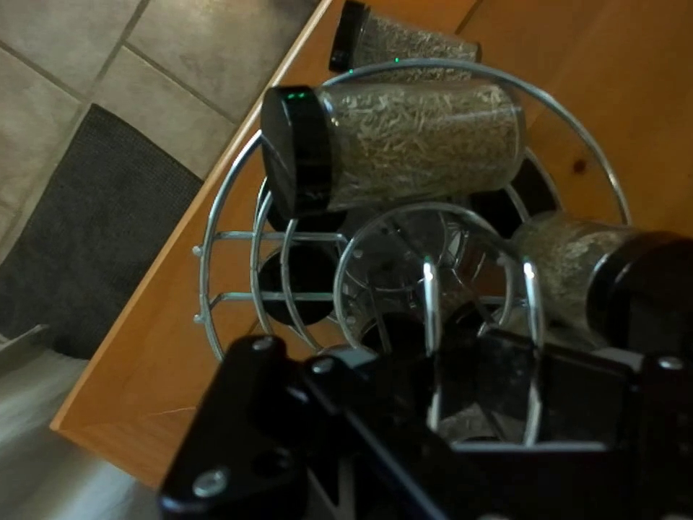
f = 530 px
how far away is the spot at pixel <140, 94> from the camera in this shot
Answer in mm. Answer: 1208 mm
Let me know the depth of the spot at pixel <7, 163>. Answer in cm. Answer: 124.6 cm
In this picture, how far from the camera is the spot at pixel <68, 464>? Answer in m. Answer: 0.974 m
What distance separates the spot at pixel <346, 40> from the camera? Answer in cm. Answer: 31.6 cm
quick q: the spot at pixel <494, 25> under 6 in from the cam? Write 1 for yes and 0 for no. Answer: 0
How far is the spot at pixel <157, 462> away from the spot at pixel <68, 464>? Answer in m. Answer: 0.687 m
